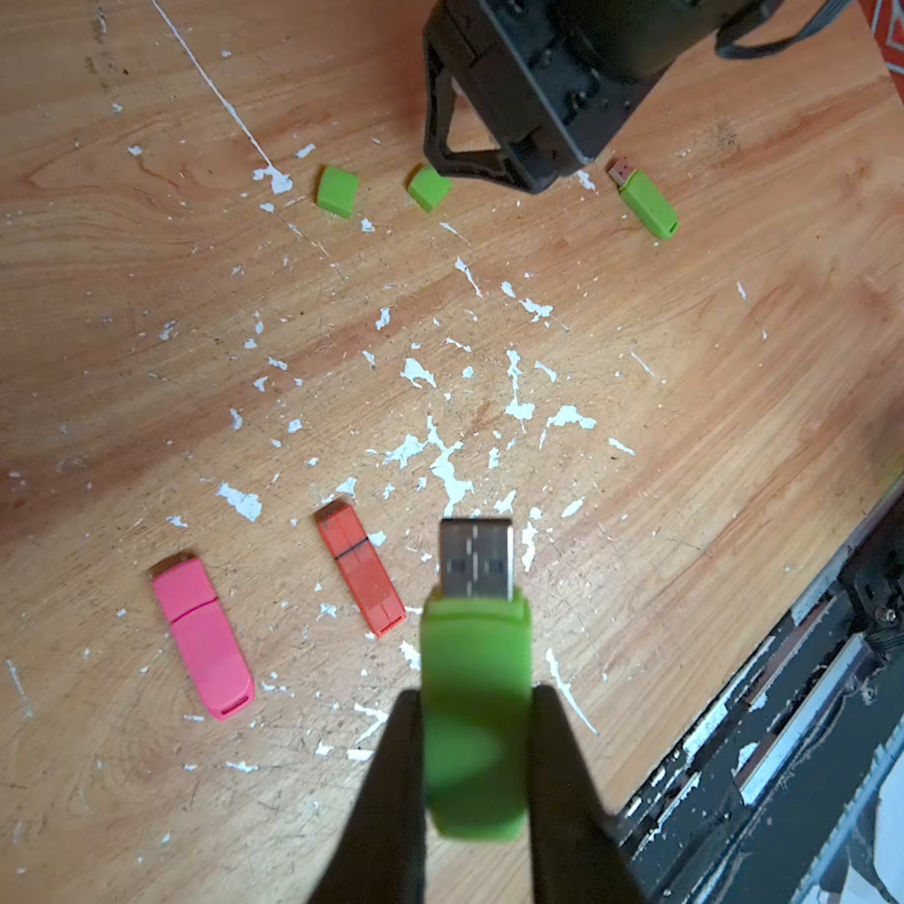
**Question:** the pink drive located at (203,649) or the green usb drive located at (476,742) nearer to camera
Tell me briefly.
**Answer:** Looks like the green usb drive.

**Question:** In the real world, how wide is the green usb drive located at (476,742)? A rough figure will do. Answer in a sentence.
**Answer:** I'd estimate 18 mm.

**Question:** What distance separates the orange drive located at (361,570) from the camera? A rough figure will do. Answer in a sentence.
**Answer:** It's roughly 236 mm from the lens.

